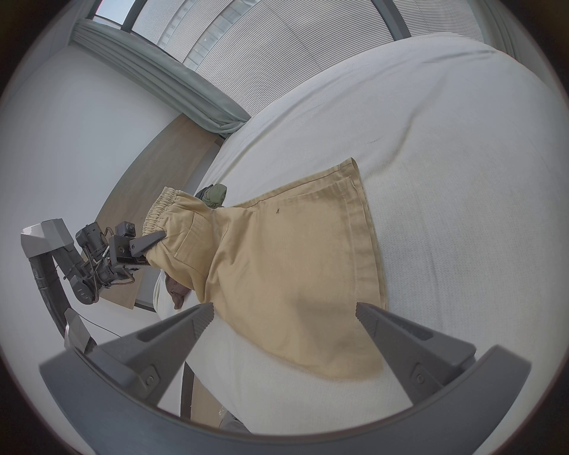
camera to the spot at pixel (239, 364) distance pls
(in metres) It's roughly 0.176m from the lens.
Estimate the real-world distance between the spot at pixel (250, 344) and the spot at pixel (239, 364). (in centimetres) I get 4.3cm.
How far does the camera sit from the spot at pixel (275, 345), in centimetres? Estimated at 15.8cm.
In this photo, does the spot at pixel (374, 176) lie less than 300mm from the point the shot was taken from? yes
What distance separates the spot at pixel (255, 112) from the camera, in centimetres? It's 110.9cm away.
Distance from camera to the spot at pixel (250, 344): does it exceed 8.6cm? yes
